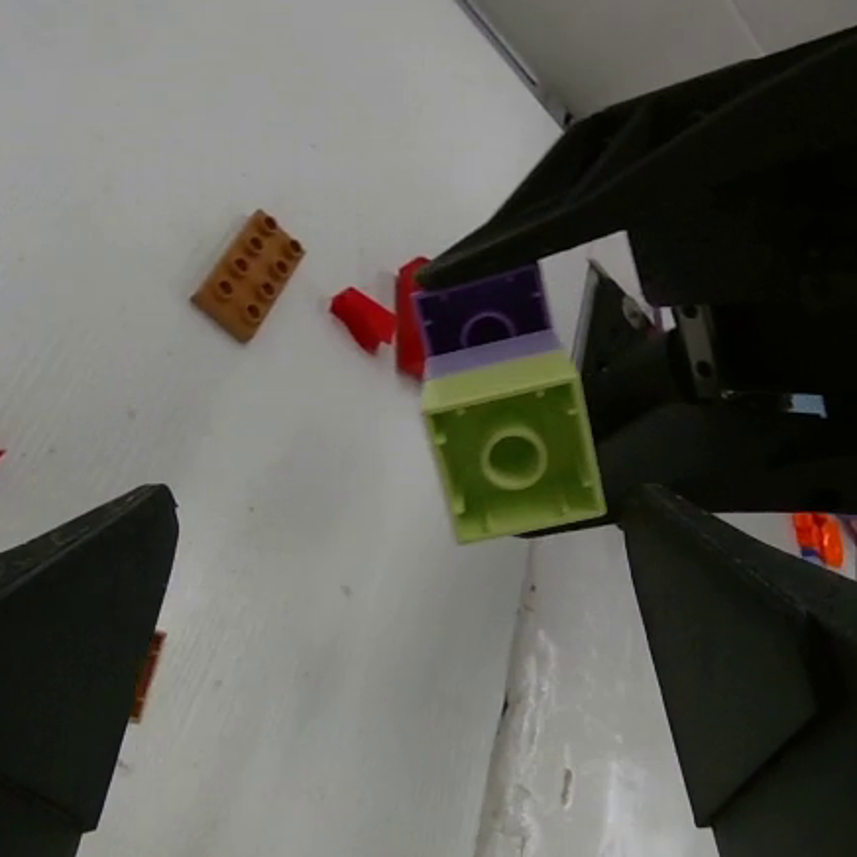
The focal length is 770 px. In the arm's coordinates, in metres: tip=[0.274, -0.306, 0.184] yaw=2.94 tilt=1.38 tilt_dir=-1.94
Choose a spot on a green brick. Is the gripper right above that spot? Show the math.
Green brick: pixel (508, 423)
Going straight down, the gripper lands at: (77, 619)
Offset right in the image: about 0.015 m
Offset up in the image: about 0.015 m
Image right, in the arm's axes = (cos(yaw), sin(yaw)) = (cos(2.94), sin(2.94)) = (-0.980, 0.200)
Image up, in the arm's axes = (-sin(yaw), cos(yaw)) = (-0.200, -0.980)
Move = offset right * image right + offset up * image up = 0.015 * (-0.980, 0.200) + 0.015 * (-0.200, -0.980) = (-0.018, -0.012) m
Goal = tip + move = (0.274, -0.306) + (-0.018, -0.012) = (0.256, -0.318) m
Distance to move = sqrt((-0.018)^2 + (-0.012)^2) = 0.022 m
Lined up (within 0.02 m)? 0.022 >= 0.02, so no
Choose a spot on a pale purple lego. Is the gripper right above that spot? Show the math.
Pale purple lego: pixel (500, 307)
Going straight down, the gripper lands at: (77, 619)
Offset right in the image: about 0.028 m
Offset up in the image: about 0.053 m
Image right, in the arm's axes = (cos(yaw), sin(yaw)) = (cos(2.94), sin(2.94)) = (-0.980, 0.200)
Image up, in the arm's axes = (-sin(yaw), cos(yaw)) = (-0.200, -0.980)
Move = offset right * image right + offset up * image up = 0.028 * (-0.980, 0.200) + 0.053 * (-0.200, -0.980) = (-0.038, -0.046) m
Goal = tip + move = (0.274, -0.306) + (-0.038, -0.046) = (0.236, -0.352) m
Distance to move = sqrt((-0.038)^2 + (-0.046)^2) = 0.060 m
Lined up (within 0.02 m)? 0.060 >= 0.02, so no
